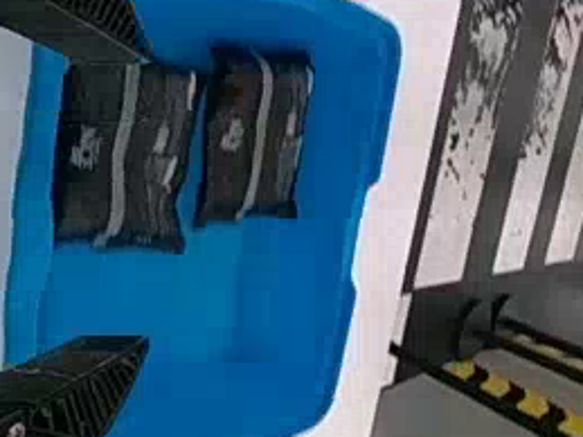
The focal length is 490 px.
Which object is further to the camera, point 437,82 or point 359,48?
point 437,82

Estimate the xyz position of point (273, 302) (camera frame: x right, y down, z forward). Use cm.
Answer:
(-1.5, 7.2, 42.2)

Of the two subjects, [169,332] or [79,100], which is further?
[169,332]

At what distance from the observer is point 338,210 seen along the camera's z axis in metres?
0.379

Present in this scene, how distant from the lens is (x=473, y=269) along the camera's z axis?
2.360 m

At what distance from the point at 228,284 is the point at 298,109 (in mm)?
155

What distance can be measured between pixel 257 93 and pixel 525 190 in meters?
2.570

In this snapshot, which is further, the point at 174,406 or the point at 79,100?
the point at 174,406

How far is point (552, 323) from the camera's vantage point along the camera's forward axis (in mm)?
3411

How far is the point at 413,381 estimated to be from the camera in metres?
2.225

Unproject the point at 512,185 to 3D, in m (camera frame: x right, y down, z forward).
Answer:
(1.133, -0.167, 2.420)

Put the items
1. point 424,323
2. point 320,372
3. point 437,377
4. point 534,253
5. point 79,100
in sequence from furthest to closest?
1. point 534,253
2. point 424,323
3. point 437,377
4. point 320,372
5. point 79,100

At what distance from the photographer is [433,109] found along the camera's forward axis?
1.702 ft

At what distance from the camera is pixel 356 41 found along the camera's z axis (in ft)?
1.128

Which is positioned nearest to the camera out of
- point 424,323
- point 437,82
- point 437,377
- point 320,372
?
point 320,372

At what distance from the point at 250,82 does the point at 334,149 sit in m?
0.091

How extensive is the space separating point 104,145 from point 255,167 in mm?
107

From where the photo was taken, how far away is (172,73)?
29.0 cm

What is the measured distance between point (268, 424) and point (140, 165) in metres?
0.217

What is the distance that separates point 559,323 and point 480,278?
5.144 feet

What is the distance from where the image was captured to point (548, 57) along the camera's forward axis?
2.325 m

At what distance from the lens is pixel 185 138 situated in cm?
31.1

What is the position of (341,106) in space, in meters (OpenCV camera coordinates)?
(0.038, -0.086, 0.369)
